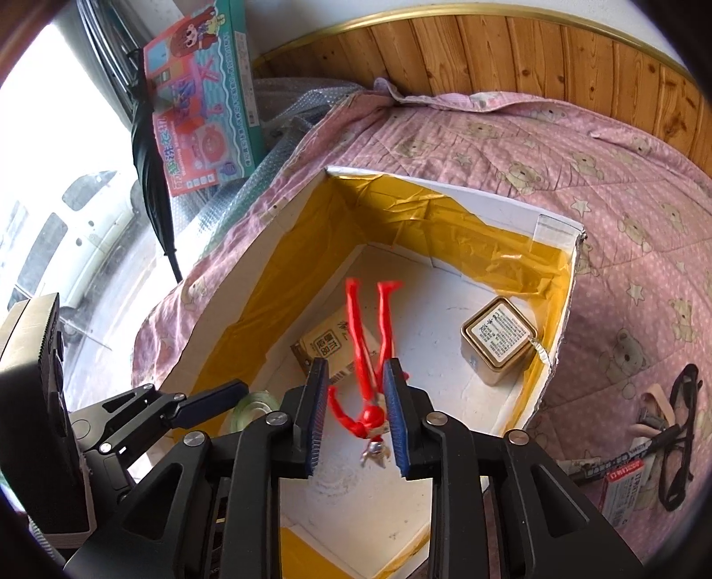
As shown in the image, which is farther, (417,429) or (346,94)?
(346,94)

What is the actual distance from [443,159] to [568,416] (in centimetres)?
35.2

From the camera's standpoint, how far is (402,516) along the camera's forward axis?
0.173 metres

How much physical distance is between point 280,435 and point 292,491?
0.211m

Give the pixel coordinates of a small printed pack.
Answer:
(623, 486)

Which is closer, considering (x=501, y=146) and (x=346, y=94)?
(x=501, y=146)

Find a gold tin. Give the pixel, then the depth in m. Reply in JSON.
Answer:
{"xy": [499, 345], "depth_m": 0.174}

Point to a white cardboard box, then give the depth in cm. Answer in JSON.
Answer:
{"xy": [450, 192], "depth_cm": 17.6}

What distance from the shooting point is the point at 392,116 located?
0.455 metres

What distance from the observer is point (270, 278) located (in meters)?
0.244

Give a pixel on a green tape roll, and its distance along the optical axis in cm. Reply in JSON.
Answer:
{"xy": [254, 408], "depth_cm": 15.8}

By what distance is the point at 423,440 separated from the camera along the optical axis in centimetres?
7.3

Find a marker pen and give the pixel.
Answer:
[623, 459]

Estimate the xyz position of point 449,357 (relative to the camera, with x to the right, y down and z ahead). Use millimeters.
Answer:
(88, 56, 233)

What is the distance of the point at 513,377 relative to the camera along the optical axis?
19.9 cm

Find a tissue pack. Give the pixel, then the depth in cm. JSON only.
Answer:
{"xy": [327, 345], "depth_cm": 25.3}

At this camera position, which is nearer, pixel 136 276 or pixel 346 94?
pixel 346 94

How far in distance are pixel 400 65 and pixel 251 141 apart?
357mm

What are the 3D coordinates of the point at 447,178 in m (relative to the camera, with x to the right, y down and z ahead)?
(0.125, -0.155, 0.325)

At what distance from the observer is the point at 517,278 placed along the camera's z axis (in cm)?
20.2

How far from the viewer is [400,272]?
293mm

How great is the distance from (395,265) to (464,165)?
0.600 feet

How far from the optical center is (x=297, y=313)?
28.7 centimetres
